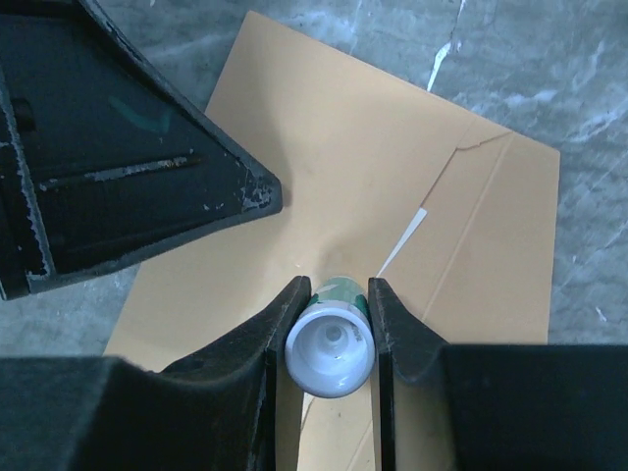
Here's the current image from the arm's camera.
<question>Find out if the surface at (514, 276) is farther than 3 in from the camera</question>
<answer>yes</answer>
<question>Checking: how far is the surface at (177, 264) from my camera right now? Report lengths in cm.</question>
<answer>approx. 17.5 cm</answer>
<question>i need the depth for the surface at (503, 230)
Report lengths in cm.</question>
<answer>approx. 15.6 cm</answer>
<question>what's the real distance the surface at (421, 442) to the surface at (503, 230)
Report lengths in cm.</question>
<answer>approx. 12.3 cm</answer>
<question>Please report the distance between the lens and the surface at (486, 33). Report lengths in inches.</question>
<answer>approx. 5.9 in</answer>
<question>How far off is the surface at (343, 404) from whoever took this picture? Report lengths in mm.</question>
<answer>approx. 170 mm</answer>
